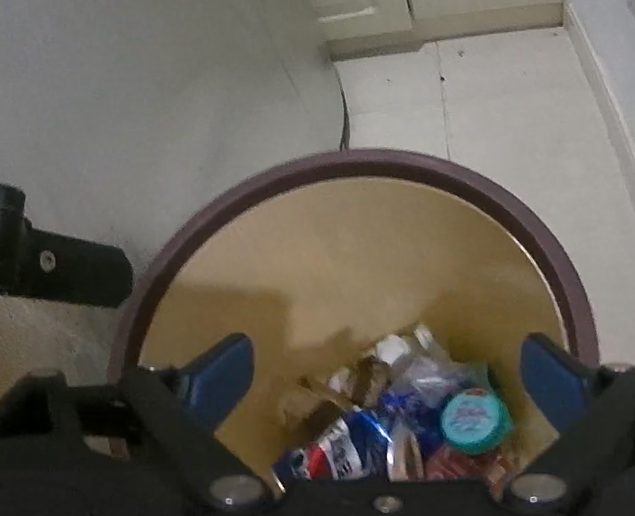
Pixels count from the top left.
viewer distance to the surface at x=158, y=117 (cm): 47.1
viewer distance to the surface at x=111, y=119 (cm): 40.8
depth at the surface at x=337, y=452 (cm): 35.1
distance from the surface at x=158, y=117 to the surface at x=337, y=452 (cm): 34.1
the surface at x=368, y=306 camera range (cm): 41.6
